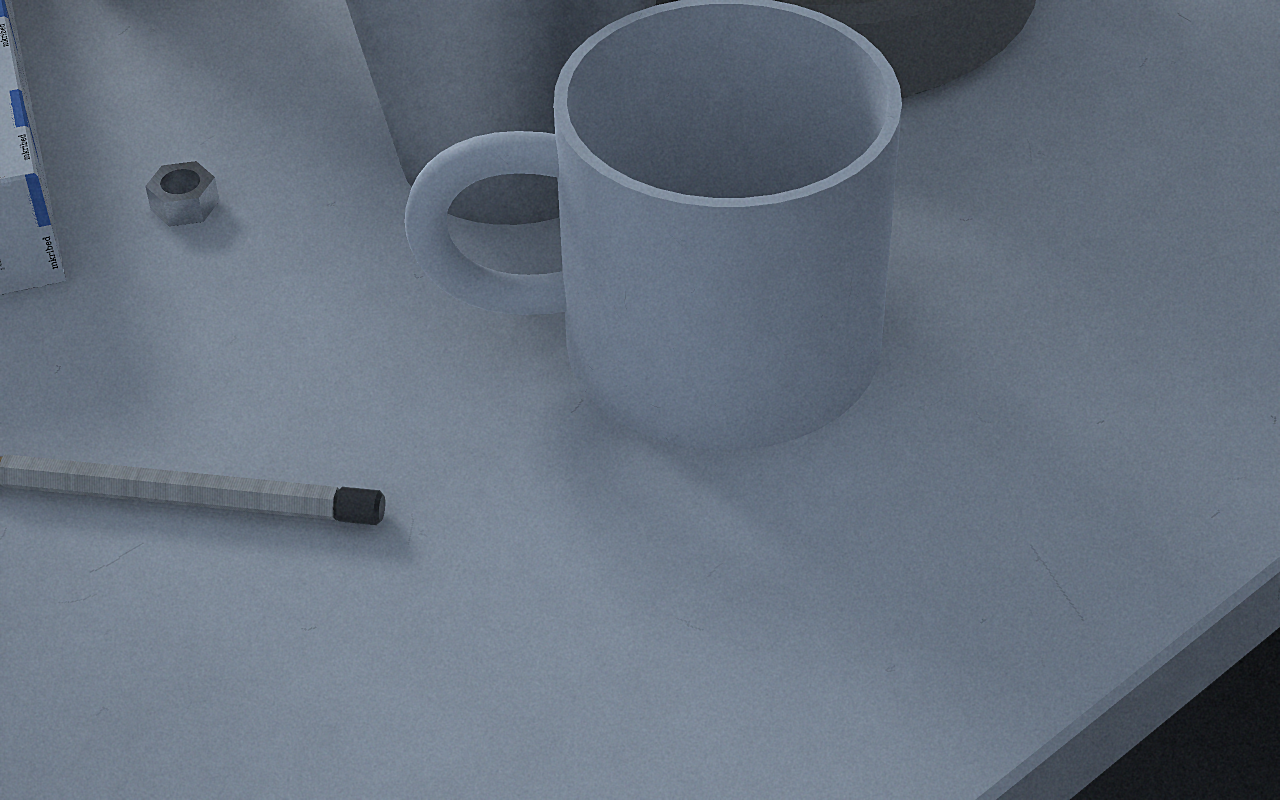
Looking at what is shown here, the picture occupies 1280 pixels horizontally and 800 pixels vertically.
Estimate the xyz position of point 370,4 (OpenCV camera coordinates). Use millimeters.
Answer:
(-66, -97, 536)

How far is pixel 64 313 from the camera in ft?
1.843

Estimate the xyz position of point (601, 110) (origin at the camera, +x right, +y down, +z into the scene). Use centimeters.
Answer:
(-0.9, -7.0, 52.8)

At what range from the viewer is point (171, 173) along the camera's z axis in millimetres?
589

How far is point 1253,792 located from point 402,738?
1.059m

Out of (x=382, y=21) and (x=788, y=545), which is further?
(x=382, y=21)

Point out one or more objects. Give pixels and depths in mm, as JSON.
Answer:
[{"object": "mug", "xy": [698, 272], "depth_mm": 485}]

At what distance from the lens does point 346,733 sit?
0.466 m

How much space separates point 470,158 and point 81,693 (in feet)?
0.483

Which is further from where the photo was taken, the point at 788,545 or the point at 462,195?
the point at 462,195

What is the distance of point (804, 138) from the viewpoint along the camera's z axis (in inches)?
21.46

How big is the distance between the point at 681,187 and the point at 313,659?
0.529 feet

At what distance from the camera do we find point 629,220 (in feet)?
1.582

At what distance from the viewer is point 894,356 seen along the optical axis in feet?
1.790

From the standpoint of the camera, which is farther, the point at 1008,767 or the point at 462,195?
the point at 462,195

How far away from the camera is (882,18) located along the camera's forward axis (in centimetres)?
59.4

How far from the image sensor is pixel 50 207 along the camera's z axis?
1.907ft

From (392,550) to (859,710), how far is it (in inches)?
4.48
